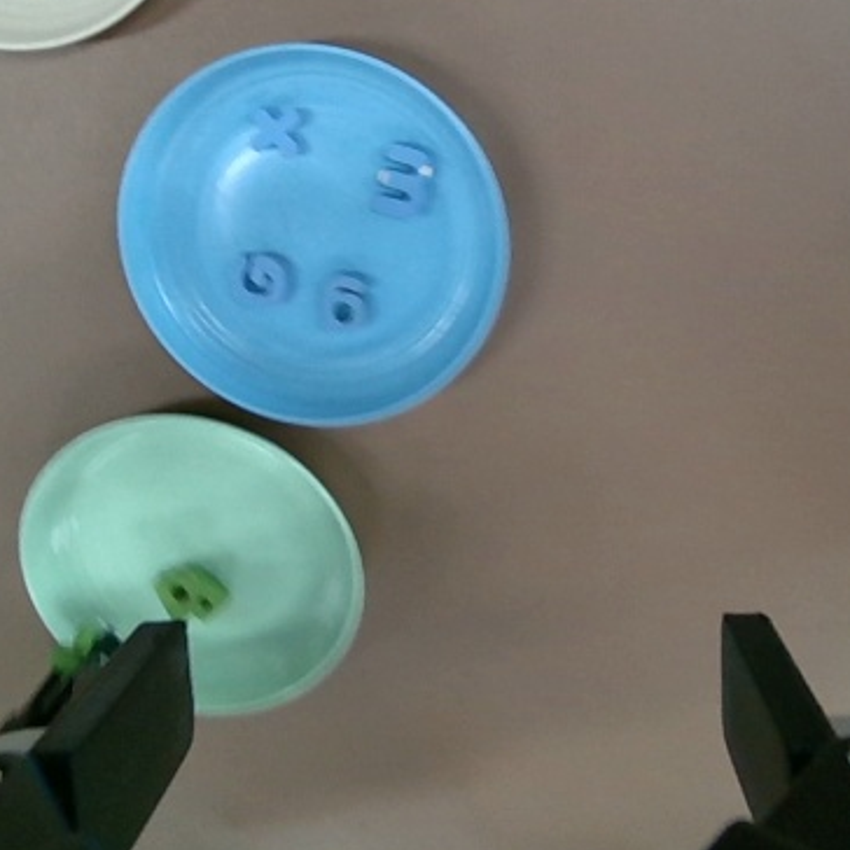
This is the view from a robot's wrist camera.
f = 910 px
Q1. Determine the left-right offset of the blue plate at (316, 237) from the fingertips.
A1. Left by 0.092 m.

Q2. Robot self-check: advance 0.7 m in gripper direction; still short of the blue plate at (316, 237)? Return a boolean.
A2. False

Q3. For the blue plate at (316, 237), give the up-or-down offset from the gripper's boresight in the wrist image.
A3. Up by 0.059 m.

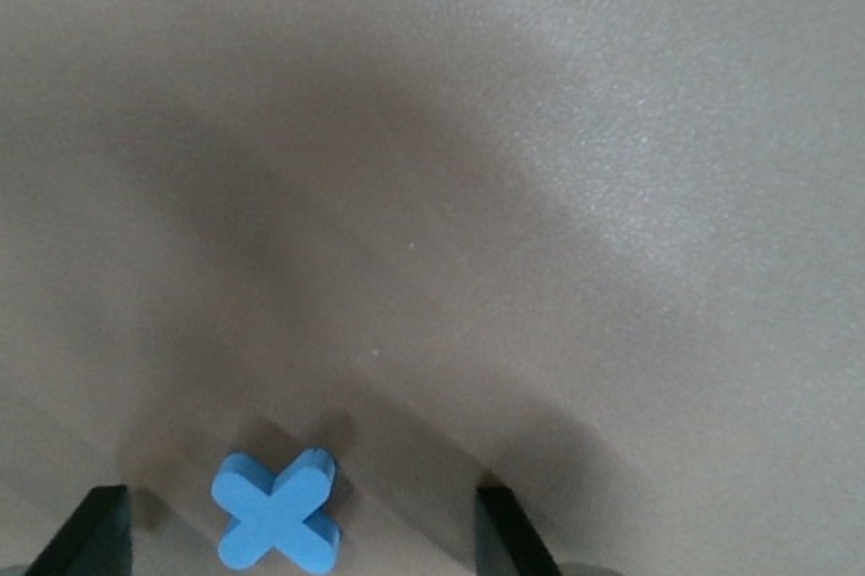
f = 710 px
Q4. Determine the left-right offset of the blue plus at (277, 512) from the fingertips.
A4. Left by 0.004 m.

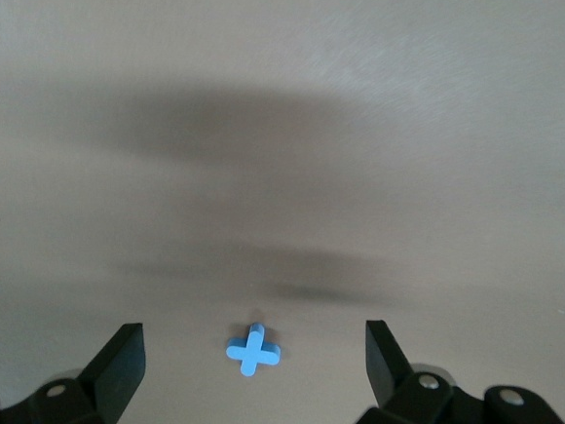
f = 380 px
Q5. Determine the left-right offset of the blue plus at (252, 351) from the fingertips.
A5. Left by 0.004 m.

